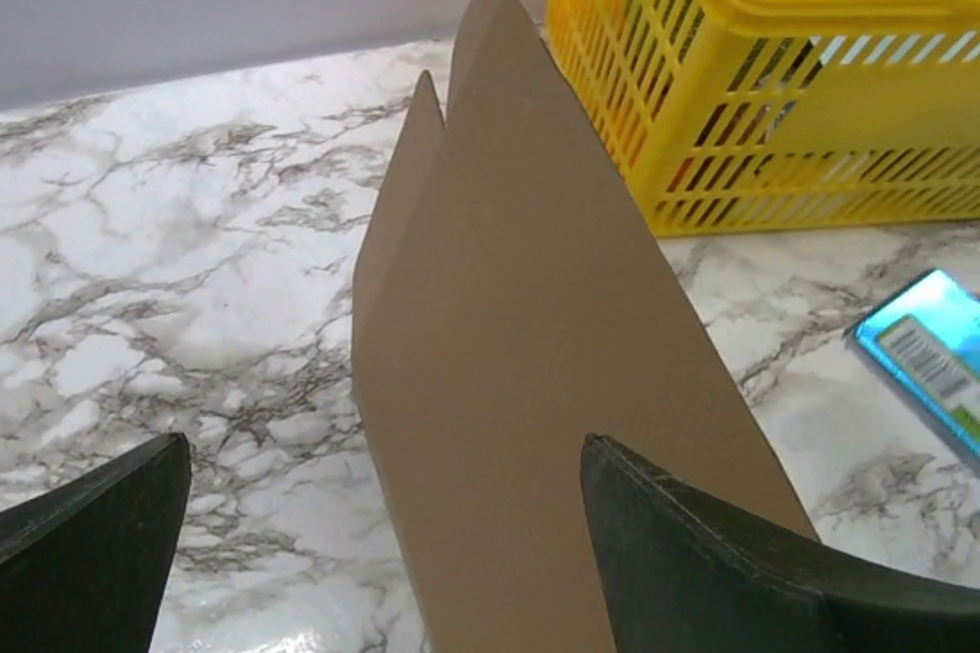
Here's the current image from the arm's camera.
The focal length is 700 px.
Input: Looking from the yellow basket at (755,104) in the image, is the cardboard at (524,324) up or down?
Output: Down
Input: If the robot picked up the yellow basket at (755,104), would it need to carry it left or right to reach the cardboard at (524,324)?
Output: Left
Input: The yellow basket at (755,104) stays put; to reach it, must the cardboard at (524,324) move farther from the camera or closer to it?
Output: Farther
